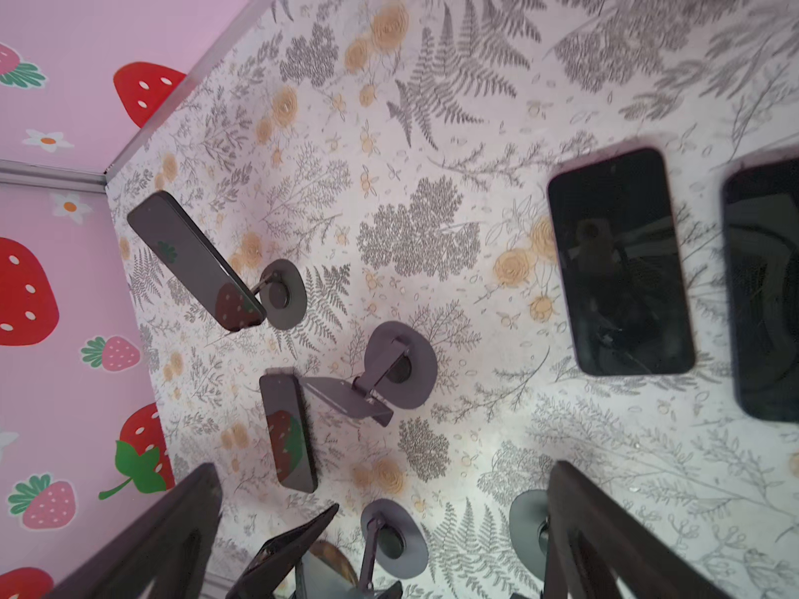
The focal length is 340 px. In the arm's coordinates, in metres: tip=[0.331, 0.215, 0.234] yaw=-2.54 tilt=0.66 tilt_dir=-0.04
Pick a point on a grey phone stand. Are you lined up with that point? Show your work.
Grey phone stand: pixel (399, 373)
Where the gripper would land if lowered vertically: (525, 337)
Offset right in the image ≈ -0.118 m
Offset up in the image ≈ -0.048 m
Image right, in the arm's axes = (cos(yaw), sin(yaw)) = (cos(-2.54), sin(-2.54)) = (-0.824, -0.566)
Image up, in the arm's axes = (-sin(yaw), cos(yaw)) = (0.566, -0.824)
Move = offset right × image right + offset up × image up = -0.118 × (-0.824, -0.566) + (-0.048) × (0.566, -0.824) = (0.070, 0.106) m
Goal = tip + move = (0.331, 0.215) + (0.070, 0.106) = (0.401, 0.321) m
Distance to move = √(0.070² + 0.106²) = 0.127 m
Lined up (within 0.02 m)? 0.127 ≥ 0.02, so no
